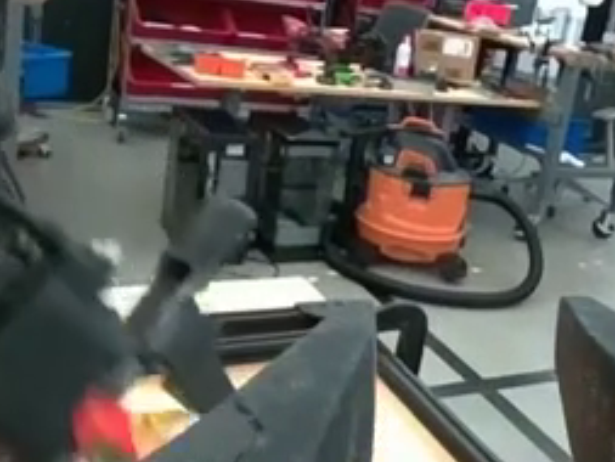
Tell me the distance from the viewpoint to point x=161, y=171. Report lengths in meters.
4.05 m
What is the distance between point x=74, y=431 and point x=543, y=275, measured point to point in meters?
3.30 m
How far from the camera would you say point x=74, y=431 is in meters?
0.29 m
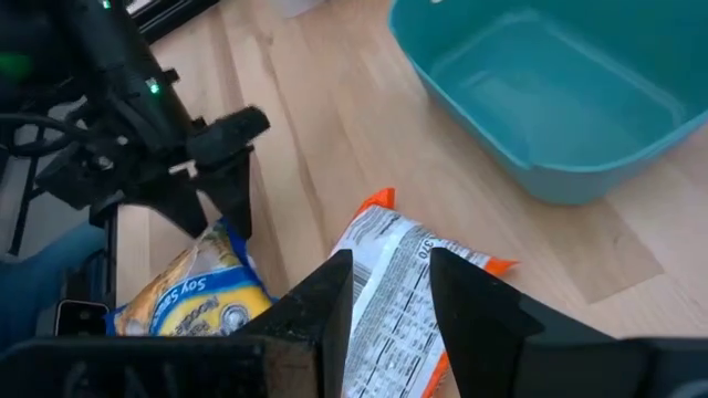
Tell me the distance from the viewpoint to point x=366, y=66. Report lengths in meters.
0.36 m
What is the distance between point x=245, y=61 and point x=483, y=119, measured point to point in meters?
0.30 m
How far from the camera would you say point x=405, y=257 is in meters?
0.23 m
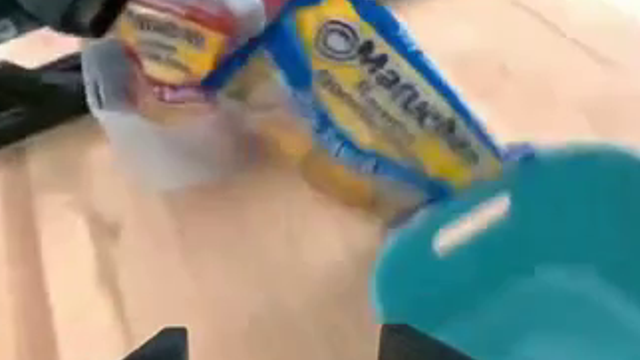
Tell me the distance from the viewpoint to point x=547, y=357. Report lengths in meters.
0.33 m
What is the distance between point x=519, y=40 and point x=629, y=120, measured point to point in meters?
0.11 m
How far from the camera would you say point x=629, y=120 is in meters?
0.45 m
